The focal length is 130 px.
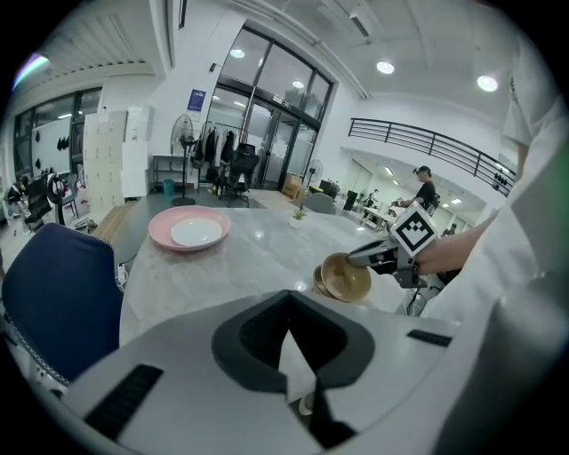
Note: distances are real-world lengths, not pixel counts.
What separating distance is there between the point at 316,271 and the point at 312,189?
165.75 inches

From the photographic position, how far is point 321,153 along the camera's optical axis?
164.48 inches

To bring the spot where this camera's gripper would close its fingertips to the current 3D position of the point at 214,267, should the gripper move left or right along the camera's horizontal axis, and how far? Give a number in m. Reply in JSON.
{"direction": "left", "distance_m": 0.182}

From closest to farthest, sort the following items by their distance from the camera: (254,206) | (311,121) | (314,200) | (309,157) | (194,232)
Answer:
(194,232) → (314,200) → (254,206) → (311,121) → (309,157)

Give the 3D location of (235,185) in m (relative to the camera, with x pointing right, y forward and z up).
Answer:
(-0.898, 2.199, 0.720)

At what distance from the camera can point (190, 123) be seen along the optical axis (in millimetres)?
1938

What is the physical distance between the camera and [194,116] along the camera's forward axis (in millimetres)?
1923

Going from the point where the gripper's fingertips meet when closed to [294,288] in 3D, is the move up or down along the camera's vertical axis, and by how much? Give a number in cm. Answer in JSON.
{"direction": "down", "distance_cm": 10.0}

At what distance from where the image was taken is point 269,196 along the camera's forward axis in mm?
3628

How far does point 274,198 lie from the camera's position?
356.2 cm

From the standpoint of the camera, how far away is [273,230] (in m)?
0.53

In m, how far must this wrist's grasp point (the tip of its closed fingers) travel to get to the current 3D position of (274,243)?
0.35

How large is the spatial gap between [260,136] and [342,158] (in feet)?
10.98

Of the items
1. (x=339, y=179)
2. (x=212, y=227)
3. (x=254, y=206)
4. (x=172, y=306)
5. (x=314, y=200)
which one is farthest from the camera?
(x=339, y=179)

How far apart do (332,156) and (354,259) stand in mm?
5179

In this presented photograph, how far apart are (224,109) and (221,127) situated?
0.62 metres

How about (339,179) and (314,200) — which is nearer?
(314,200)

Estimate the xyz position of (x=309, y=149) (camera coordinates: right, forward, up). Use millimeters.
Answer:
(823, 4366, 2741)

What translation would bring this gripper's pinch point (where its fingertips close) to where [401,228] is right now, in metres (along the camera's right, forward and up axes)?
(0.192, 0.083, 0.049)

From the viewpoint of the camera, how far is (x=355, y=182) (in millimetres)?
5249

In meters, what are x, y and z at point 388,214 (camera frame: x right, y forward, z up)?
(1.893, 2.158, 0.222)

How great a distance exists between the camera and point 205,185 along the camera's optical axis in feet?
9.82

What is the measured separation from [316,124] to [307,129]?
1.226ft

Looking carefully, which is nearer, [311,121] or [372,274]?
[372,274]

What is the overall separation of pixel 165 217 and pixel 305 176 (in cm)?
475.7

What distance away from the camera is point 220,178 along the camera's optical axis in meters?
2.54
